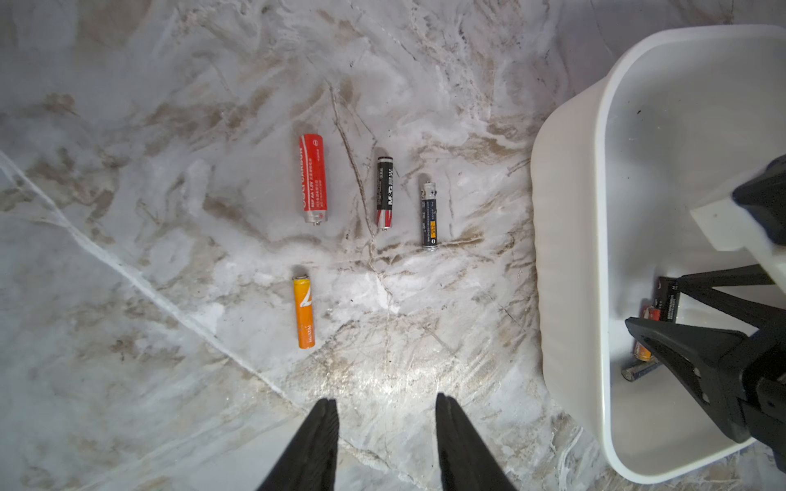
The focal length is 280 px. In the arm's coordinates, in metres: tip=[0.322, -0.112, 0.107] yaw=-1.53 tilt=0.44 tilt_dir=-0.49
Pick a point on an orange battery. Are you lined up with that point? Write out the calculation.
Orange battery: at (304, 311)
Where the gripper would land: (356, 321)
Offset right in the picture ~ -0.034 m
Offset up in the picture ~ 0.011 m
Picture right, in the arm's axes = (cos(yaw), sin(yaw)) = (cos(-1.53), sin(-1.53)) = (0.041, -0.999)
Picture up, in the arm's axes = (-sin(yaw), cos(yaw)) = (0.999, 0.041)
Move = offset right * picture right + offset up * picture up = -0.034 * (0.041, -0.999) + 0.011 * (0.999, 0.041) = (0.010, 0.034) m
Goal = tip + move = (0.322, -0.112) + (0.010, 0.034) = (0.332, -0.078) m
Length of the move = sqrt(0.010**2 + 0.034**2) = 0.035 m
Lined up (within 0.02 m)? 0.035 >= 0.02, so no
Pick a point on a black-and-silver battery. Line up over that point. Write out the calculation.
Black-and-silver battery: at (430, 188)
Where the gripper would land: (356, 321)
Offset right in the picture ~ 0.047 m
Offset up in the picture ~ 0.083 m
Picture right, in the arm's axes = (cos(yaw), sin(yaw)) = (cos(-1.53), sin(-1.53)) = (0.041, -0.999)
Picture up, in the arm's axes = (-sin(yaw), cos(yaw)) = (0.999, 0.041)
Move = offset right * picture right + offset up * picture up = 0.047 * (0.041, -0.999) + 0.083 * (0.999, 0.041) = (0.085, -0.044) m
Goal = tip + move = (0.322, -0.112) + (0.085, -0.044) = (0.407, -0.156) m
Length of the move = sqrt(0.085**2 + (-0.044)**2) = 0.096 m
Lined up to begin with (within 0.02 m)? 0.096 >= 0.02, so no
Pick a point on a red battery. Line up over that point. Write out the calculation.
Red battery: at (312, 150)
Where the gripper would land: (356, 321)
Offset right in the picture ~ -0.026 m
Offset up in the picture ~ 0.101 m
Picture right, in the arm's axes = (cos(yaw), sin(yaw)) = (cos(-1.53), sin(-1.53)) = (0.041, -0.999)
Picture up, in the arm's axes = (-sin(yaw), cos(yaw)) = (0.999, 0.041)
Move = offset right * picture right + offset up * picture up = -0.026 * (0.041, -0.999) + 0.101 * (0.999, 0.041) = (0.100, 0.030) m
Goal = tip + move = (0.322, -0.112) + (0.100, 0.030) = (0.422, -0.082) m
Length of the move = sqrt(0.100**2 + 0.030**2) = 0.104 m
Lined up to begin with (within 0.02 m)? 0.104 >= 0.02, so no
